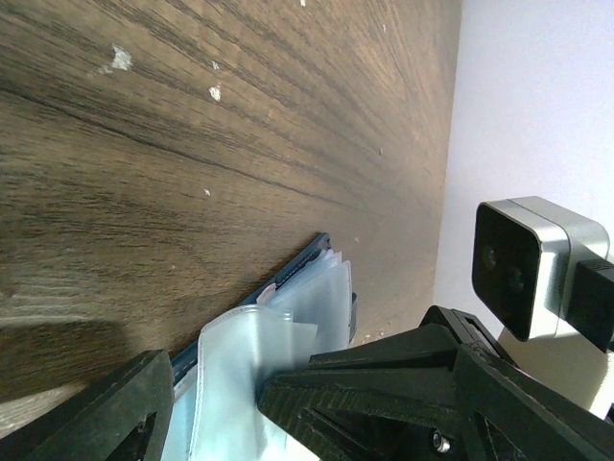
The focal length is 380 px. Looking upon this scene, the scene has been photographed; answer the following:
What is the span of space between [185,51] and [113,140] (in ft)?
0.12

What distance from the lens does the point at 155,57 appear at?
0.09 meters

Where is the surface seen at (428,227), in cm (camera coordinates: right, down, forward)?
(17.1, -1.0, 54.6)

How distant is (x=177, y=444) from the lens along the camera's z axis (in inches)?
4.21

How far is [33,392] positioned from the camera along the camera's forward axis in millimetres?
75

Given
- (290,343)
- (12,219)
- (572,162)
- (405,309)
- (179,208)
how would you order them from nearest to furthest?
(12,219) → (179,208) → (290,343) → (405,309) → (572,162)

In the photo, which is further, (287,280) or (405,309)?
(405,309)

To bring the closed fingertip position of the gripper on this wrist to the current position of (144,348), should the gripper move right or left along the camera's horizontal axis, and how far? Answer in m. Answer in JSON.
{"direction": "left", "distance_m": 0.045}

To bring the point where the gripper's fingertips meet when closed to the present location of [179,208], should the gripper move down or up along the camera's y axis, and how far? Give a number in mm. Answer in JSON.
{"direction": "up", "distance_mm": 42}

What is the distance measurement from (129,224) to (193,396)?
0.180 feet

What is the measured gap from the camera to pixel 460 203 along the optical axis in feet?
2.32

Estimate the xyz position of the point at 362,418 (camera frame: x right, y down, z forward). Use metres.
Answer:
(0.019, 0.067, 0.135)

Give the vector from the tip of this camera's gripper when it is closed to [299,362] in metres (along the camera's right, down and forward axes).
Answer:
(-0.005, 0.018, 0.060)

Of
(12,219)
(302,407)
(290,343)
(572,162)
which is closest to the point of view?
(12,219)

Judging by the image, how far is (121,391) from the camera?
71 mm

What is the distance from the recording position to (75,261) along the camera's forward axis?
80 millimetres

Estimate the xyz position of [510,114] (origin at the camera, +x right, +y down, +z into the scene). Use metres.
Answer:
(0.366, -0.218, 0.681)

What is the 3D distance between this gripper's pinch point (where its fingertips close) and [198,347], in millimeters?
39

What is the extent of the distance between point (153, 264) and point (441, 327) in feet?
0.39

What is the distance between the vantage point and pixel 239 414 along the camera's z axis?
129 millimetres

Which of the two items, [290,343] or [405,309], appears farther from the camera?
[405,309]

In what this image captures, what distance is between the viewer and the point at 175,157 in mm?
103

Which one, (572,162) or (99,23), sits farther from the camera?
(572,162)

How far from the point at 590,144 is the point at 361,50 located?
0.60 metres

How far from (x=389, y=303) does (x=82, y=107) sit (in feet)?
1.08

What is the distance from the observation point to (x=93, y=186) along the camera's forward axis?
0.270 ft

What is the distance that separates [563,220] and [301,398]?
105 millimetres
